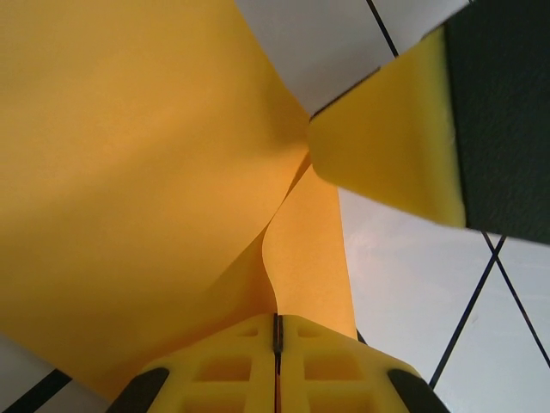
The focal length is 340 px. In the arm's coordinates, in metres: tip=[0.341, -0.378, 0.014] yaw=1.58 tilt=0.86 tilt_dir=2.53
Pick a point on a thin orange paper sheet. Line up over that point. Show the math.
Thin orange paper sheet: pixel (153, 150)
Going straight down, the gripper lands at: (268, 330)
Error right in the image ~ -0.036 m
Error up in the image ~ 0.046 m
Image right, in the arm's axes = (cos(yaw), sin(yaw)) = (cos(1.58), sin(1.58)) = (-0.009, 1.000)
Image up, in the arm's axes = (-sin(yaw), cos(yaw)) = (-1.000, -0.009)
Move = error right * image right + error up * image up = -0.036 * (-0.009, 1.000) + 0.046 * (-1.000, -0.009) = (-0.046, -0.036) m
New position = tip + move = (0.341, -0.378) + (-0.046, -0.036) = (0.295, -0.414) m
Distance to move = sqrt((-0.046)**2 + (-0.036)**2) = 0.058 m
Lined up already (within 0.02 m)? 0.058 >= 0.02, so no
